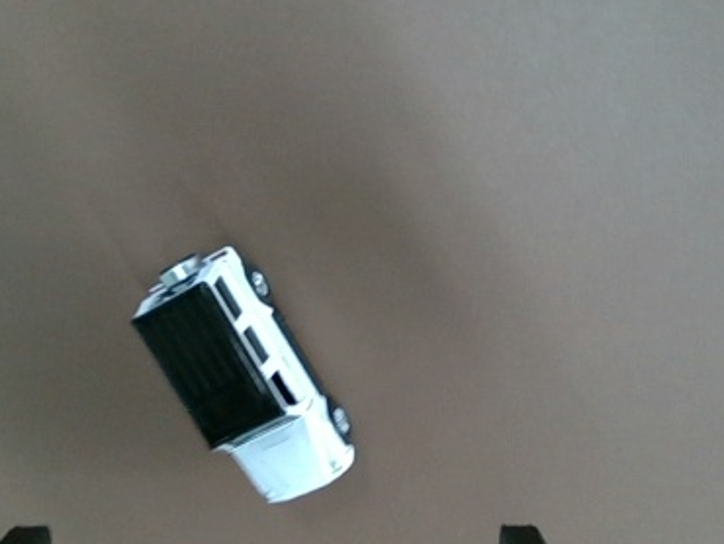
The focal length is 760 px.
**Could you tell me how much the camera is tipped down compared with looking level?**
Approximately 73 degrees

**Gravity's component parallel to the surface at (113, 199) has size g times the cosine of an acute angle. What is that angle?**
Approximately 90 degrees

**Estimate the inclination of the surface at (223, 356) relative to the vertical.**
Approximately 89 degrees

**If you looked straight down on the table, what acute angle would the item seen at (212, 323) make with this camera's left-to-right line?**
Approximately 60 degrees

